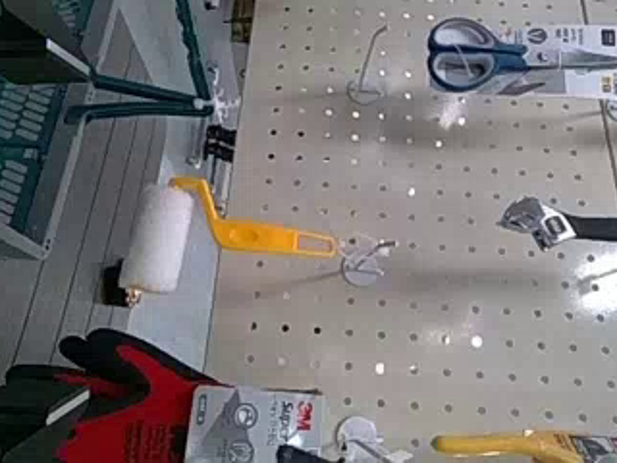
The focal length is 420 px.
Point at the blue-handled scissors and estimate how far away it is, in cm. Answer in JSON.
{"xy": [471, 56], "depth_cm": 37.5}
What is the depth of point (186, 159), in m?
1.612
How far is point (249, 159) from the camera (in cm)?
43.4
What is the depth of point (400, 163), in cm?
43.2
